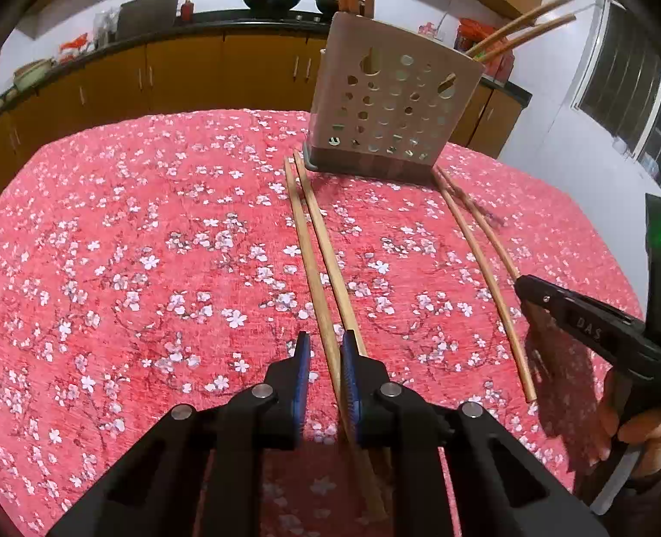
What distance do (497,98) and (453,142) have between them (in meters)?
0.478

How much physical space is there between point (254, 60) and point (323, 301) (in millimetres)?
1274

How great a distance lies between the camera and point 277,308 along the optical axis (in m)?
0.139

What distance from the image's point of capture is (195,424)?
0.193 ft

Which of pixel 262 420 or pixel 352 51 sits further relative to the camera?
pixel 352 51

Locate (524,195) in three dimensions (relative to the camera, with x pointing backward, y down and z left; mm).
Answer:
(-345, -122, -322)

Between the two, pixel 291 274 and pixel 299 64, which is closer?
pixel 291 274

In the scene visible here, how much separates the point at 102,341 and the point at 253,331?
0.290 ft

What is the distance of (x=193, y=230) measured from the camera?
0.518 feet

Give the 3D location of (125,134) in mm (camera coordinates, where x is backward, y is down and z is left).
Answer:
(-225, -168, 253)

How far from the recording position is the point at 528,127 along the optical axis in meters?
1.291

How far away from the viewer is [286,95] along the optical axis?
1.095 metres

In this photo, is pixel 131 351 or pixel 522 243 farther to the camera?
pixel 522 243

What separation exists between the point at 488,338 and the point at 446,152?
297 mm

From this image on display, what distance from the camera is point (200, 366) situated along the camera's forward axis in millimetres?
109

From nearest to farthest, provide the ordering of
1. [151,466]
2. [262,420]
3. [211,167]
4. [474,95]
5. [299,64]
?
[151,466] < [262,420] < [211,167] < [299,64] < [474,95]

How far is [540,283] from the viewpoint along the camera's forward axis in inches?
6.46

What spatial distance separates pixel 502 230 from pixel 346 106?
0.673 ft

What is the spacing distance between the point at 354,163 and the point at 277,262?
0.423 feet

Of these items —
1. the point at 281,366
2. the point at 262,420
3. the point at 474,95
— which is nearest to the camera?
the point at 262,420

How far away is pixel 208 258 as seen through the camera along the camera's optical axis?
0.485 ft

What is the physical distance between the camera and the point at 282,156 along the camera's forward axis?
234 mm

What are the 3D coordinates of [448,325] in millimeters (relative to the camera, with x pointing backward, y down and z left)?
(-154, 36, -75)
